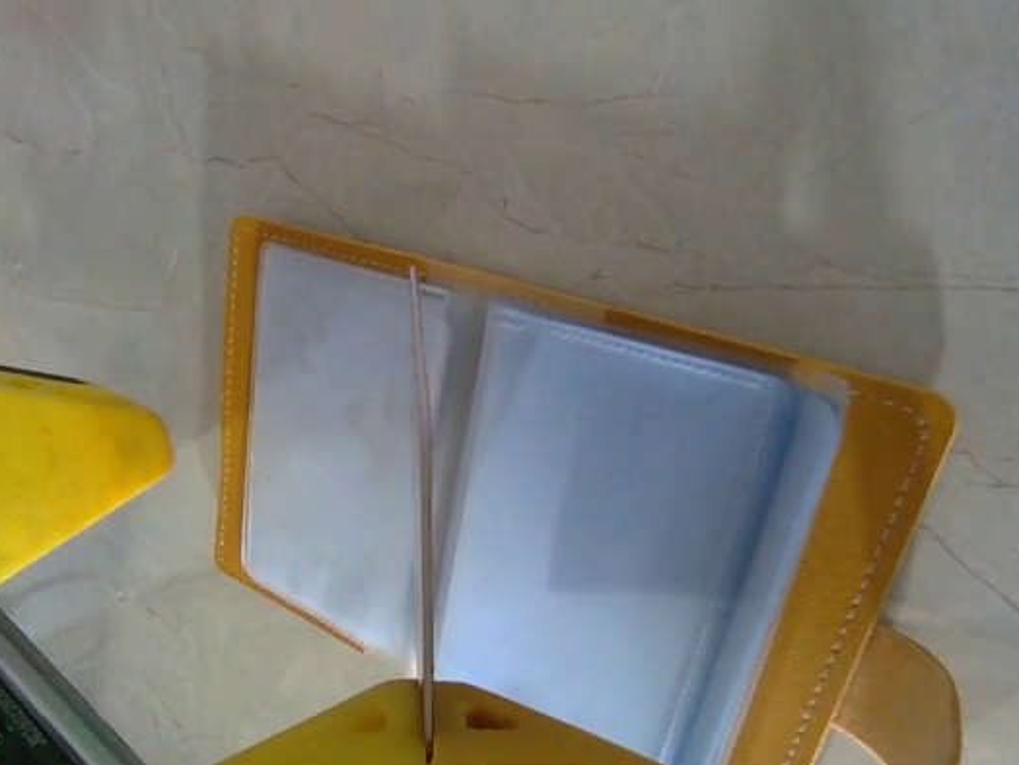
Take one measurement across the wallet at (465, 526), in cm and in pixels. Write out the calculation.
Real size ≈ 17.5 cm
Opposite edges: (220, 461), (920, 648)
Apparent size = √((920 - 220)² + (648 - 461)²) = 725 px
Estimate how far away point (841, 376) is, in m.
0.124
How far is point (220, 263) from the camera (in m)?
0.212
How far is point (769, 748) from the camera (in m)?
0.140
